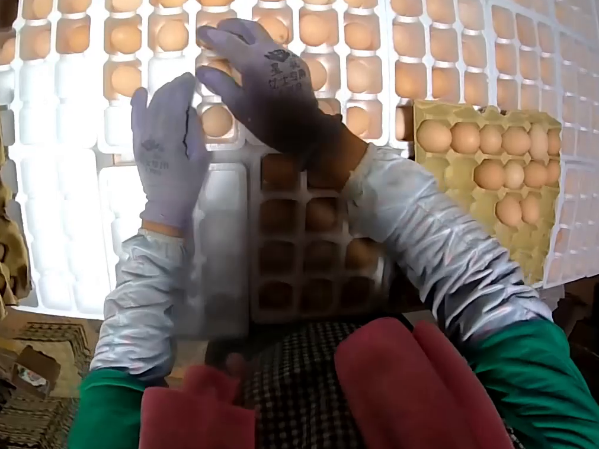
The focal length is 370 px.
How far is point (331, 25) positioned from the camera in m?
0.433

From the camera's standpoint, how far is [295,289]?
0.497 m

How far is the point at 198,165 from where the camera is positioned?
1.264ft

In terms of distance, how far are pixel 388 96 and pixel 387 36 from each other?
0.259 feet

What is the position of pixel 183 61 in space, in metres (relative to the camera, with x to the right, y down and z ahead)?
(-0.131, -0.192, 0.381)

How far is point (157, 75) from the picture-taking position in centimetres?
37.9

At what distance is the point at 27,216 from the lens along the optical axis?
38.8 centimetres

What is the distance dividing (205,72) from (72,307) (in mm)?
374

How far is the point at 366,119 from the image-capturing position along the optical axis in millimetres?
489

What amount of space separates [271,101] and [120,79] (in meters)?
0.233

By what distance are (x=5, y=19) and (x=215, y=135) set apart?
0.361m

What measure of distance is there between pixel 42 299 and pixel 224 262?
10.92 inches

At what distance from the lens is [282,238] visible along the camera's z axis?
473mm

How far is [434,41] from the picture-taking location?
1.431ft

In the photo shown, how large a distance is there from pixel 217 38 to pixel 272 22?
0.159m

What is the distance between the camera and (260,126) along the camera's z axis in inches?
12.23

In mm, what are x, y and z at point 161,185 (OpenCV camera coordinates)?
(-146, -41, 367)

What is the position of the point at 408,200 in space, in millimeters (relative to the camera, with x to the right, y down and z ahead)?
(92, -18, 296)
